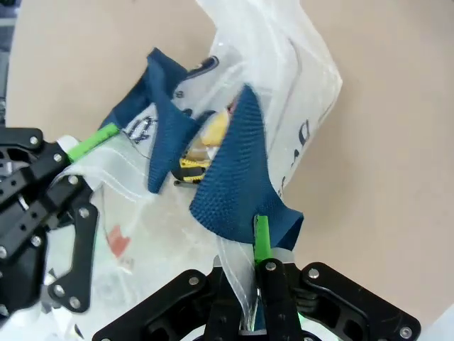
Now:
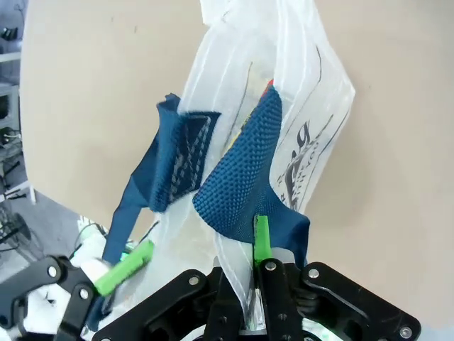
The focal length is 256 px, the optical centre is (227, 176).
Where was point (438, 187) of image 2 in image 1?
[416, 190]
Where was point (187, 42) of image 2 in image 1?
[184, 16]
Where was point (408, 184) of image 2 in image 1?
[386, 183]
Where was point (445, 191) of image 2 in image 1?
[422, 195]
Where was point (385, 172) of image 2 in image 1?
[364, 168]
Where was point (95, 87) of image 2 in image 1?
[86, 52]
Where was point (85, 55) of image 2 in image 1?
[81, 19]
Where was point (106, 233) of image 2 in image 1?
hidden
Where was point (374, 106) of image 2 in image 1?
[360, 101]
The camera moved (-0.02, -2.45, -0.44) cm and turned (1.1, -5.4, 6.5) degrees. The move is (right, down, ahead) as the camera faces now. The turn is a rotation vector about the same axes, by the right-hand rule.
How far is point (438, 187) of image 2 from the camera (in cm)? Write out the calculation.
Same point in image 1: (416, 190)
Lens distortion: too large to triangulate
Depth by eye ≈ 30.5 cm
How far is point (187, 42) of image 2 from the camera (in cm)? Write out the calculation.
Same point in image 1: (184, 16)
Lens distortion: too large to triangulate
Depth by eye ≈ 33.6 cm
